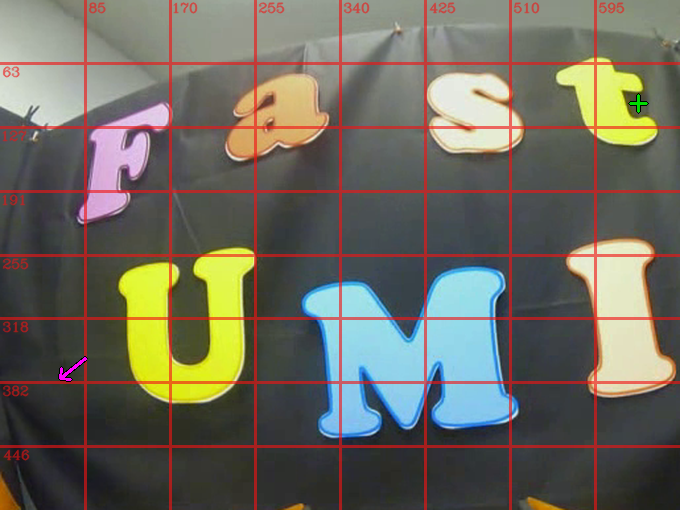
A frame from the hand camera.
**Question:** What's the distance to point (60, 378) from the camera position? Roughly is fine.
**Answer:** Around 796 mm.

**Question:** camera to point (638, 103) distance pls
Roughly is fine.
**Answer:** Around 728 mm.

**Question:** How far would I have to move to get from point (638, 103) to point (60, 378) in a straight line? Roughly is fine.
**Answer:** Around 1493 mm.

